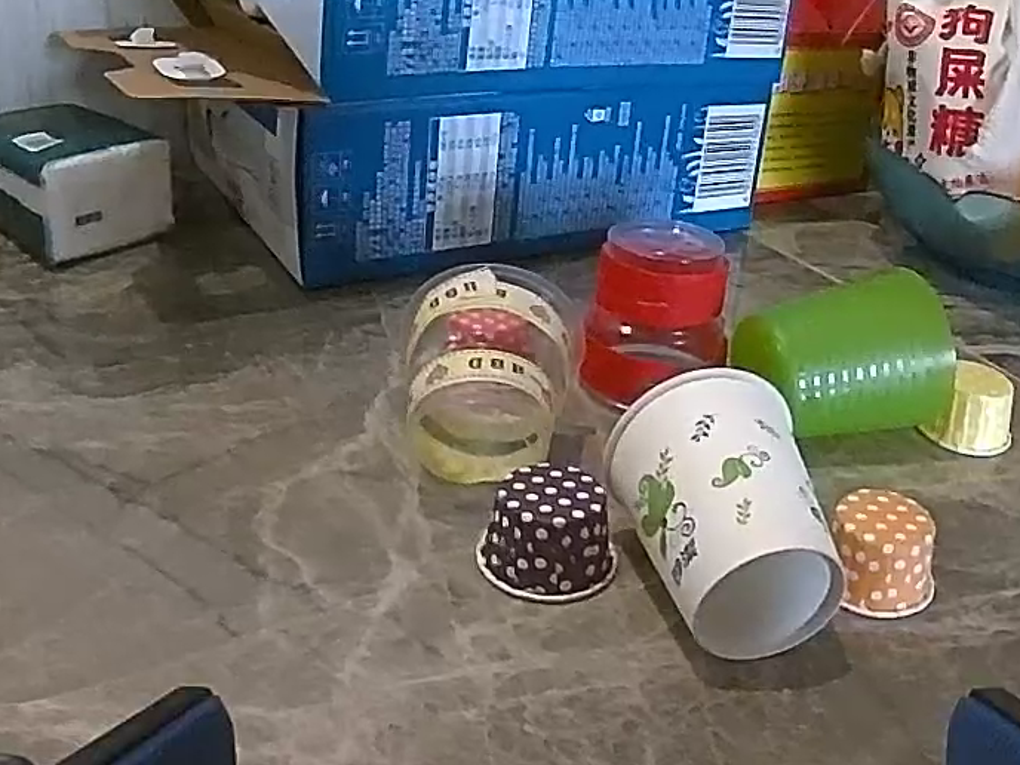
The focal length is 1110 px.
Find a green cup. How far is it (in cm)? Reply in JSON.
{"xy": [865, 353], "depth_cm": 45.6}
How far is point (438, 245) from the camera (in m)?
0.601
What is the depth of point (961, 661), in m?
0.366
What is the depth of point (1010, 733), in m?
0.121
